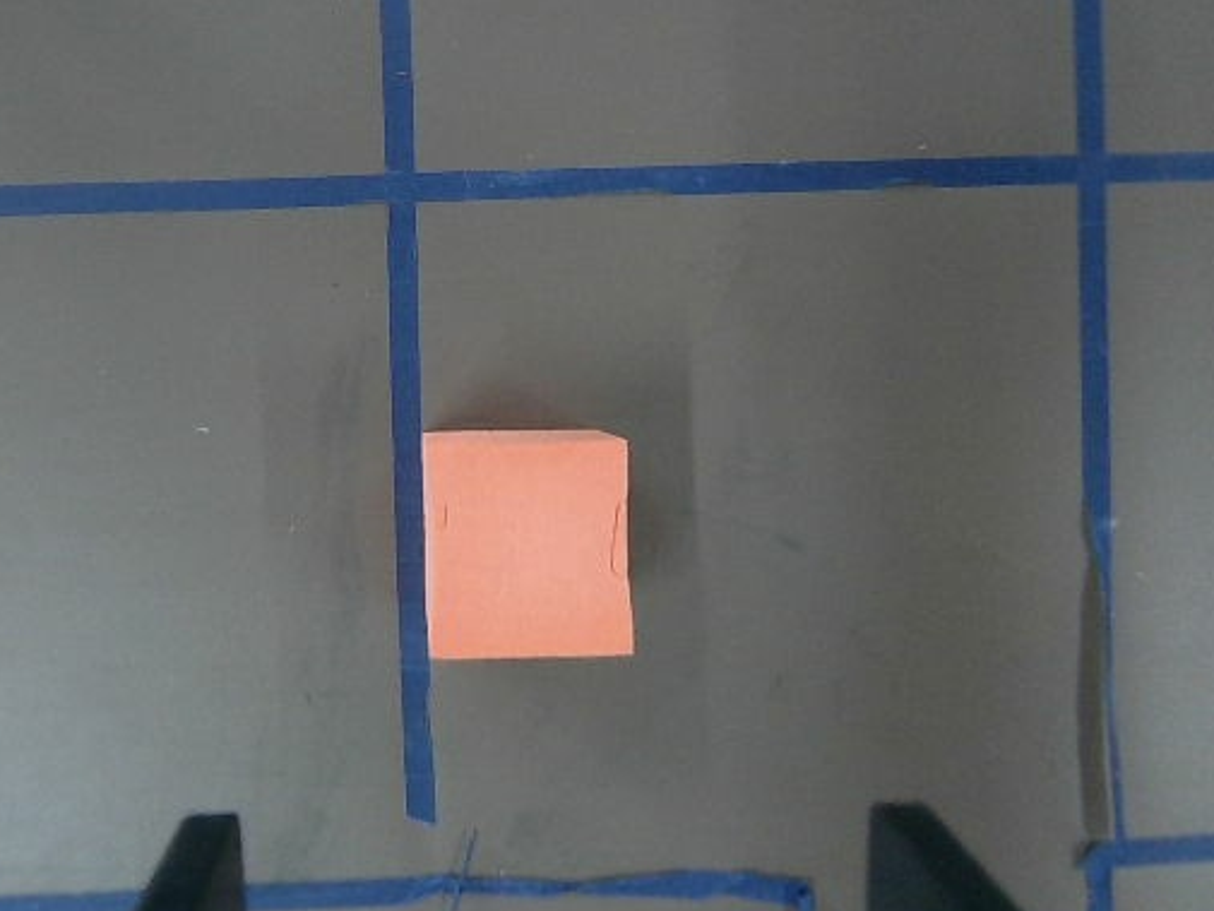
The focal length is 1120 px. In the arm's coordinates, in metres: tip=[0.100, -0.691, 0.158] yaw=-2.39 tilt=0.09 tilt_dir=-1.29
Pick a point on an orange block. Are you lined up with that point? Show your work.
Orange block: at (522, 503)
Where the gripper would land: (489, 630)
Gap right in the image: about 0.010 m
Gap up in the image: about 0.036 m
Image right, in the arm's axes = (cos(yaw), sin(yaw)) = (cos(-2.39), sin(-2.39)) = (-0.731, -0.683)
Image up, in the arm's axes = (-sin(yaw), cos(yaw)) = (0.683, -0.731)
Move = gap right * image right + gap up * image up = 0.010 * (-0.731, -0.683) + 0.036 * (0.683, -0.731) = (0.017, -0.033) m
Target = tip + move = (0.100, -0.691) + (0.017, -0.033) = (0.117, -0.724) m
Length of the move = sqrt(0.017^2 + (-0.033)^2) = 0.037 m
Lined up (within 0.02 m)? 0.037 >= 0.02, so no
